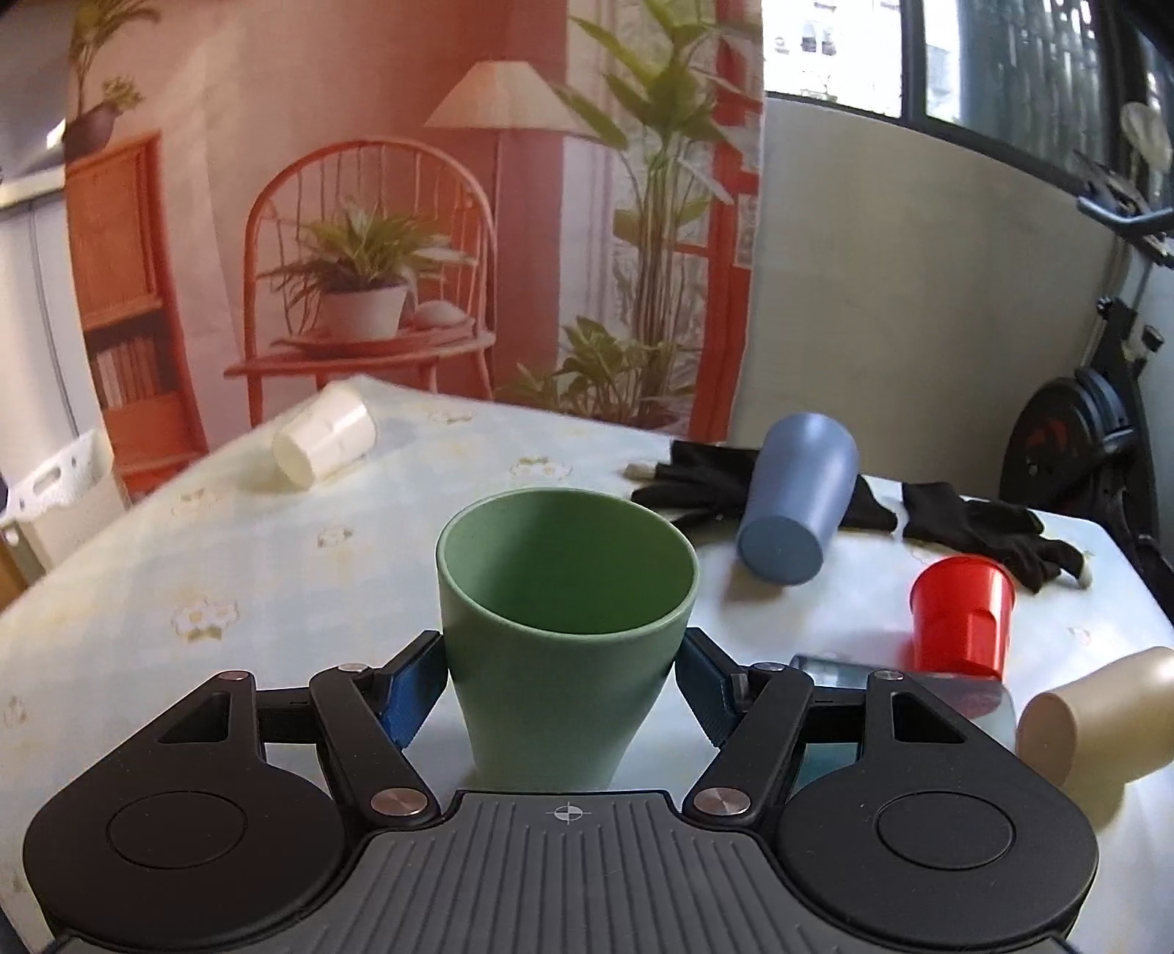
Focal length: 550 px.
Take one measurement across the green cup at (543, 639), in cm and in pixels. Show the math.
Actual size ≈ 5.2 cm
Edges: (444, 639), (682, 639)
Size in pixels = 682 − 444 = 238 px
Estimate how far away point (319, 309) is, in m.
0.765
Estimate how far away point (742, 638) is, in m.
0.269
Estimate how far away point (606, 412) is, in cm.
101.3
